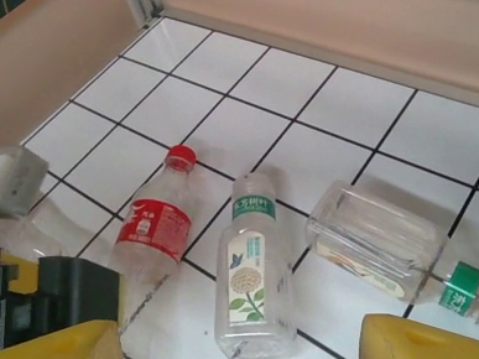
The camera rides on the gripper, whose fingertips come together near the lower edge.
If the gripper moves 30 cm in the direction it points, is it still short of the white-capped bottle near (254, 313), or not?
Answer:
no
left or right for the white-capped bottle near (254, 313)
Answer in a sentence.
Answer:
Relative to my fingers, the white-capped bottle near (254, 313) is on my right.
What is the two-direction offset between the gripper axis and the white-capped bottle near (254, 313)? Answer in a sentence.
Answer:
To center the white-capped bottle near (254, 313) on the tool axis, the gripper moves 1.7 cm to the right and 18.8 cm down.
